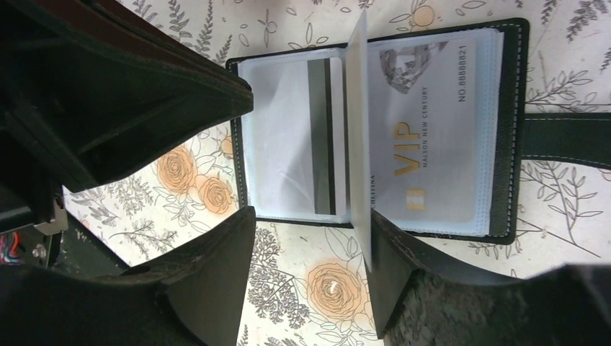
Tell me the distance from the viewpoint to point [575, 200].
5.5 inches
How far away from the viewer does point [57, 206] sit?
4.3 inches
How far would I have to move to get from point [492, 43] to point [331, 180] in a straight line?
3.9 inches
